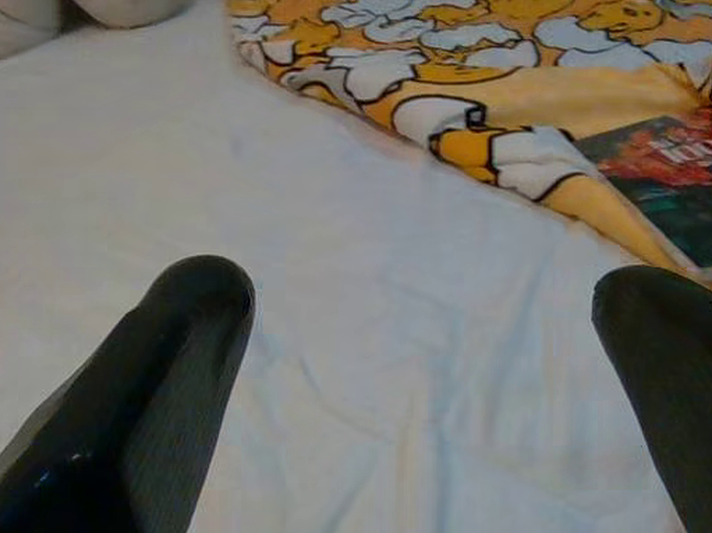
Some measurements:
Query: Tell me which of the spot at (698, 446) and the spot at (512, 468) sits nearer to the lens. Answer in a sentence.
Result: That would be the spot at (698, 446).
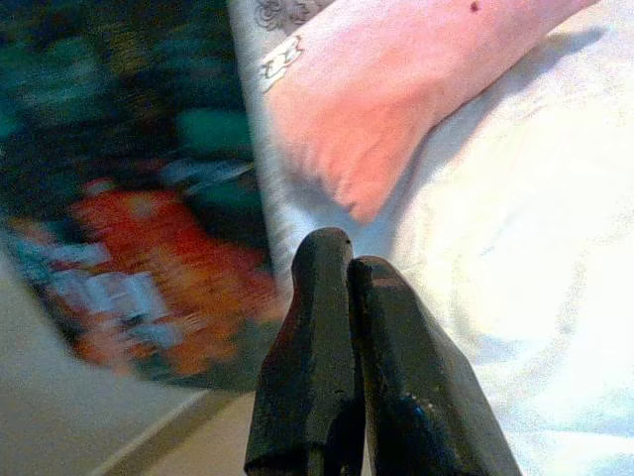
Query: Tell me which of the spot at (502, 148) and the spot at (531, 421) sits nearer to the lens. Answer in a sentence.
Result: That would be the spot at (531, 421).
